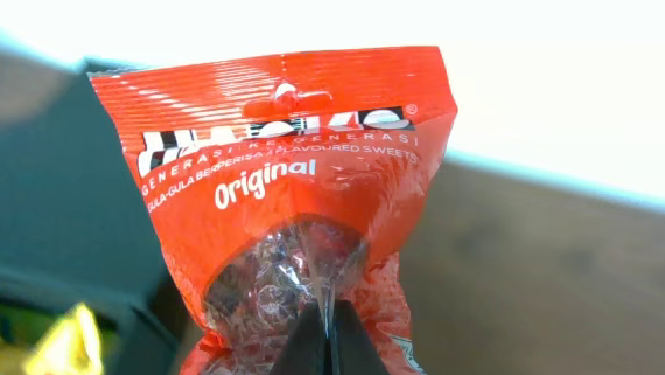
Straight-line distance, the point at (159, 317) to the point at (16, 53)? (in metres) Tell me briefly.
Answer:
The point at (159, 317) and the point at (16, 53) sit about 0.351 meters from each other.
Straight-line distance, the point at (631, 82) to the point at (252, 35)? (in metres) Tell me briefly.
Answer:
The point at (631, 82) and the point at (252, 35) sit about 0.307 meters from each other.
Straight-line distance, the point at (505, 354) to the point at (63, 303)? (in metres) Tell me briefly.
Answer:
The point at (505, 354) and the point at (63, 303) sit about 0.273 meters from each other.
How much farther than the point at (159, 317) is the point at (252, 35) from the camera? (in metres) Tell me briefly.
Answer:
The extra depth of the point at (252, 35) over the point at (159, 317) is 0.144 meters.
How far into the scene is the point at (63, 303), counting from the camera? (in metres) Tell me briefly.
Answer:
The z-distance from the camera to the point at (63, 303) is 0.186 meters.
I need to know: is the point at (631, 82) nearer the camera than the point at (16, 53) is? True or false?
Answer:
True
